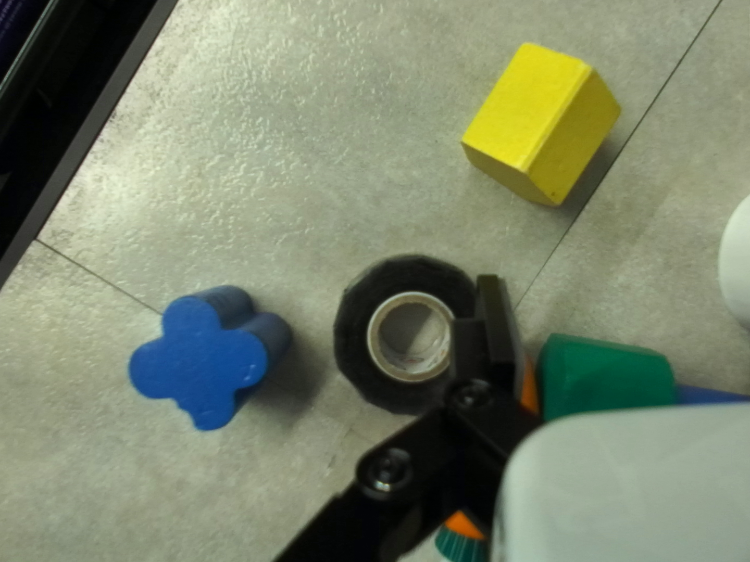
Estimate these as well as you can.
Q1. I'd like to know the width of the blue clover-shaped block near (198,359).
a) 3.6 cm
b) 1.7 cm
A1. a

Q2. Please estimate how far the yellow block near (536,120) lies from the black tape roll near (356,339).
a) 6.0 cm
b) 9.4 cm
A2. b

